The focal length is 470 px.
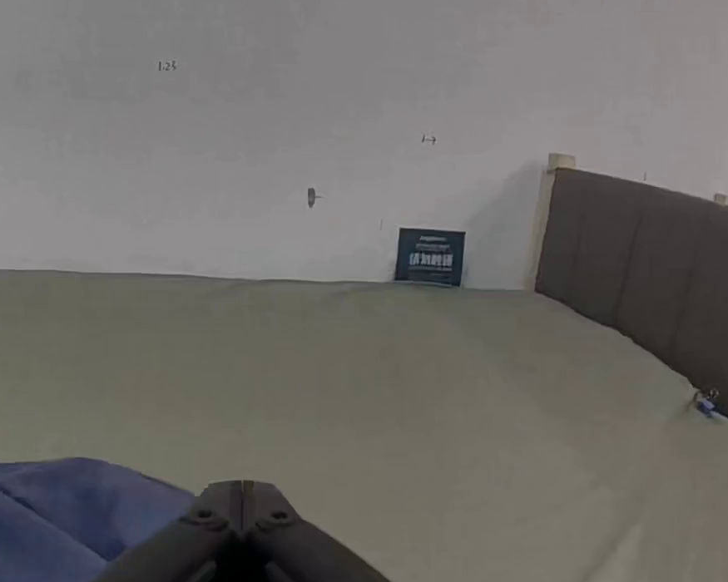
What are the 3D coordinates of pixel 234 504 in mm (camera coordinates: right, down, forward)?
(-26, 47, 93)

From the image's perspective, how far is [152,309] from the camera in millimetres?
786

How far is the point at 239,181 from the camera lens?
1.011 metres

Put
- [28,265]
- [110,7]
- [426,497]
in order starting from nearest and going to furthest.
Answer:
[426,497], [110,7], [28,265]

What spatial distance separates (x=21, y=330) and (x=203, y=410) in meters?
0.371

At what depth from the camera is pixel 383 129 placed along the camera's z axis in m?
1.058

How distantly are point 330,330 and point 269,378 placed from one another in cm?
20.2

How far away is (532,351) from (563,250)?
0.378 m

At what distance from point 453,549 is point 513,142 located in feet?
3.340

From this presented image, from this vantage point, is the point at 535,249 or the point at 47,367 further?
the point at 535,249

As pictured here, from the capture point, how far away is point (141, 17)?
834 mm

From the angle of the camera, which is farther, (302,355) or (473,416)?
(302,355)

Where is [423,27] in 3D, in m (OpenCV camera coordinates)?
(0.168, -0.609, 1.003)

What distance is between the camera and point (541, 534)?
0.400 meters

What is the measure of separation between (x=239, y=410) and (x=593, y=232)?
81.7 centimetres

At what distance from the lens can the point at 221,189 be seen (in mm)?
1006

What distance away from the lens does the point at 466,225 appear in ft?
3.887

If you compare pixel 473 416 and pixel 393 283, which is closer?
pixel 473 416

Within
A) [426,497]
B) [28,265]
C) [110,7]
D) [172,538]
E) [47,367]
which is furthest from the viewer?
[28,265]

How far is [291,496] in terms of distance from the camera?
1.358 ft

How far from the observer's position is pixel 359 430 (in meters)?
0.534

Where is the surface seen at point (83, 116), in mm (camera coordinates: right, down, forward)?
(-605, -394, 869)

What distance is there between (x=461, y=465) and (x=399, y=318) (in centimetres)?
42.1
